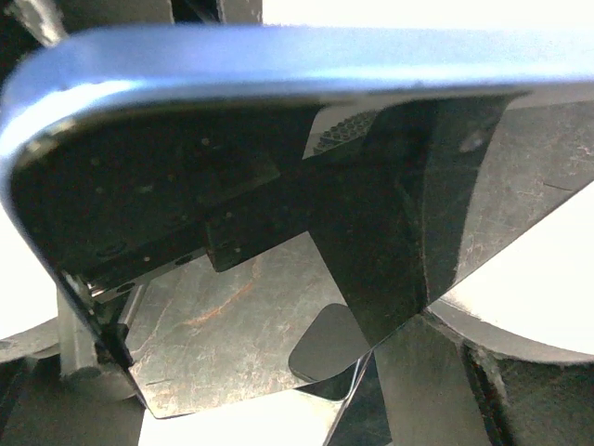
Tell me whether the point at 484,366 is closer to the camera than the point at 355,401. (yes/no)
Yes.
How far is the point at 553,216 from me, looking through this camera in mm? Tell me briefly.
The point at 553,216 sits 311 mm from the camera.
I'm checking: the point at 26,405 further than 27 mm from the camera? (yes/no)
Yes.
What is the distance between the camera and the point at 473,403 in mm? Tell me briefly.
Relative to the camera, the point at 473,403 sits at a depth of 72 mm.
Length of the straight line joining the point at 26,405 and the point at 32,415 in mm? Tell me briefly.
The straight-line distance between the point at 26,405 and the point at 32,415 is 3 mm.
